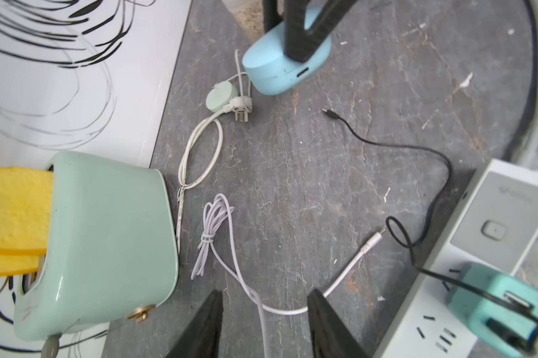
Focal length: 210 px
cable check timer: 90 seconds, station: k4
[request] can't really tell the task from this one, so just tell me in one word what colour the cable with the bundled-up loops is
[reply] white
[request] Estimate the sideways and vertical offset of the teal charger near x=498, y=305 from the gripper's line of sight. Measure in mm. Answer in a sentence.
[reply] For a straight-on approach to the teal charger near x=498, y=305, shift the end effector 138 mm right and 31 mm down.
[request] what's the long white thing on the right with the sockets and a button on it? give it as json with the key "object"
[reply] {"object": "power strip"}
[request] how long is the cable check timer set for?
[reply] the cable check timer is set for 90 seconds.
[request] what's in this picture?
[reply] a grey surface with black and white cables, a white power strip with a teal block on it, a mint green toaster-like appliance with yellow slabs in it, and a light blue item held by dark gripper fingers at the top.
